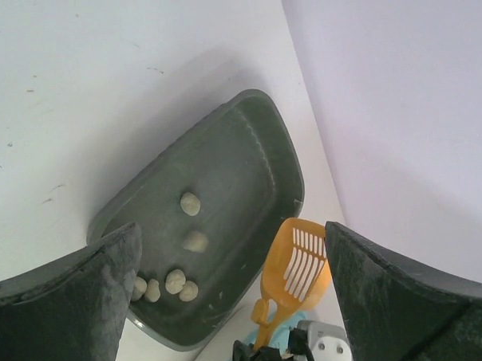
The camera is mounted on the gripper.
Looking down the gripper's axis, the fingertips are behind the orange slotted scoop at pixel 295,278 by 7.6 cm.
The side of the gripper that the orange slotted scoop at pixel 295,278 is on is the right.
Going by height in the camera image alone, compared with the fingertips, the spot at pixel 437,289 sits lower.
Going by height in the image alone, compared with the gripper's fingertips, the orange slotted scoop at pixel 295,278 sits lower.
